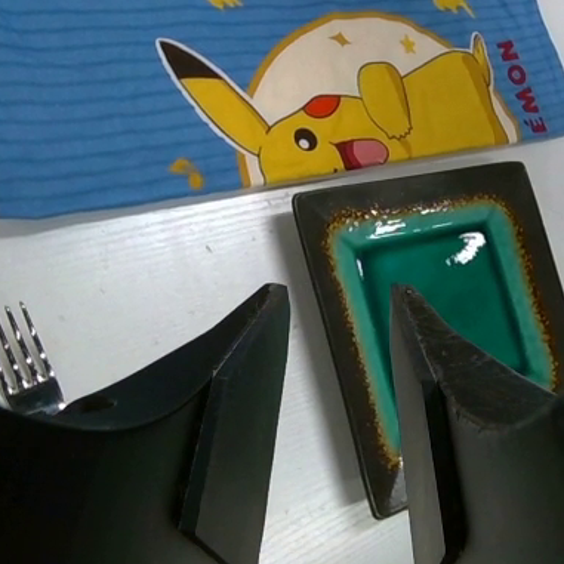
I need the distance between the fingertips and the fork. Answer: Approx. 221mm.
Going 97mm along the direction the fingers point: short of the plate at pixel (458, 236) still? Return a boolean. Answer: True
